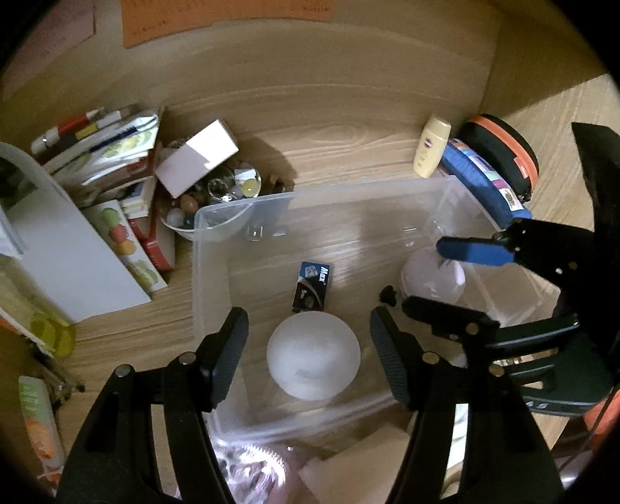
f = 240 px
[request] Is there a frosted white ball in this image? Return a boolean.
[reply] true
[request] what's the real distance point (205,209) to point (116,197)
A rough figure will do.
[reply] 3 inches
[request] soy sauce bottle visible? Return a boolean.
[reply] false
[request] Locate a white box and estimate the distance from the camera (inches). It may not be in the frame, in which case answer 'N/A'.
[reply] (198,159), 7 inches
